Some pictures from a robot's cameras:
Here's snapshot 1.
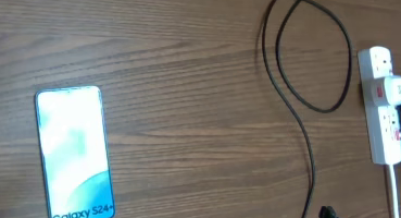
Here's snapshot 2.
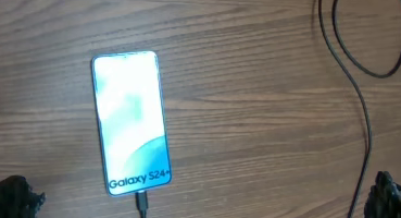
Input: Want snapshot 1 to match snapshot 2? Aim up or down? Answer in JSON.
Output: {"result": "down"}
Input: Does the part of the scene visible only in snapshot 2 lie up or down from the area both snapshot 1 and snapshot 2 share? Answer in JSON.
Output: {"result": "down"}
